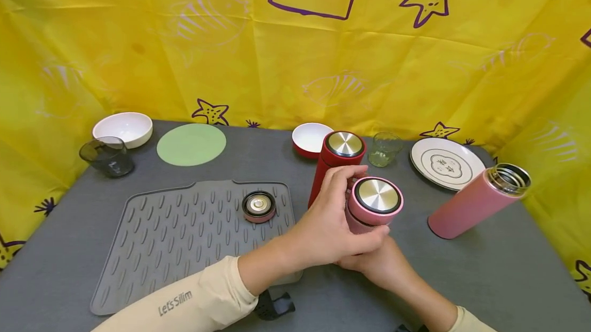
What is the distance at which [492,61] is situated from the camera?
483mm

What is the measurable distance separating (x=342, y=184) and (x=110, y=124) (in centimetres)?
59.1

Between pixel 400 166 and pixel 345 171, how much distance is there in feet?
1.244

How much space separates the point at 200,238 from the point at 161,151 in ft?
0.896

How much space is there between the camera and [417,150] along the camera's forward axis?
0.652 m

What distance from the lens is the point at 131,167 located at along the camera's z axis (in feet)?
1.844

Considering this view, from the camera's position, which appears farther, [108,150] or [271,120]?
[271,120]

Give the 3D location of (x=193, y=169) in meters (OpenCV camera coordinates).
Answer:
(-0.230, 0.009, 0.578)

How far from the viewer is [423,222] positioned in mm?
523

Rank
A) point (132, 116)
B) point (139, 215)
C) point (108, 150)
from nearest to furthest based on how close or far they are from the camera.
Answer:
point (139, 215)
point (108, 150)
point (132, 116)

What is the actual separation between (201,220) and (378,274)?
336mm

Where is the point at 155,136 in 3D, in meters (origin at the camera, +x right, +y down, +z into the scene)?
(-0.345, -0.081, 0.632)

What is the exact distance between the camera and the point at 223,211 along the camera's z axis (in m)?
0.513

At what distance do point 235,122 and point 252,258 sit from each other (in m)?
0.479

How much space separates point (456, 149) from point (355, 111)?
286mm

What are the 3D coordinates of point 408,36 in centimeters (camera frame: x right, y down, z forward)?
(22.9, -29.1, 47.3)

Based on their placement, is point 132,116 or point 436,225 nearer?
point 436,225

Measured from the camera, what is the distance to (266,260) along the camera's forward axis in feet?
0.931

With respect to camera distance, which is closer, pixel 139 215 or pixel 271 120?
pixel 139 215

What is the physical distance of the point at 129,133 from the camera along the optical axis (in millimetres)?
621

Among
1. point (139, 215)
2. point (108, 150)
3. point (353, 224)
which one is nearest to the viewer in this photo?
point (353, 224)

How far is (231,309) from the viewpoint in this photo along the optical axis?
274 mm

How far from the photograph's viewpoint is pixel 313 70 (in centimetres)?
51.8
